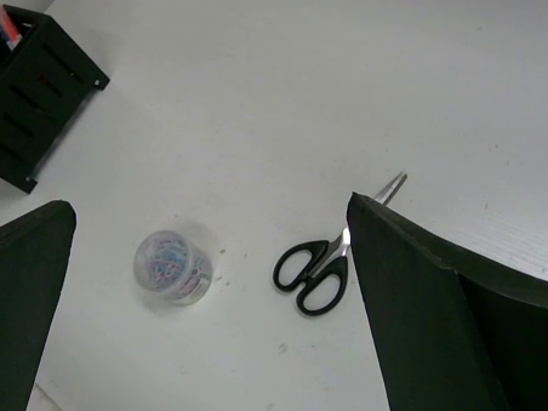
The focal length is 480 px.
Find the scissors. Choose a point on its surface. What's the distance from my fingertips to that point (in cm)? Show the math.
Where the fingertips would meet: at (209, 208), depth ≈ 14.9 cm
Scissors: at (327, 261), depth ≈ 42.8 cm
Forward = object depth - fingertip depth = 42.8 - 14.9 = 27.9 cm
Right of the fingertips ≈ 9.6 cm
Down from the fingertips ≈ 8.4 cm
Distance = √(forward² + right² + down²) = √(27.9² + 9.6² + 8.4²) = 30.7 cm
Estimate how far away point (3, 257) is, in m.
0.103
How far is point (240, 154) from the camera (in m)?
0.524
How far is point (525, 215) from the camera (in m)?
0.390
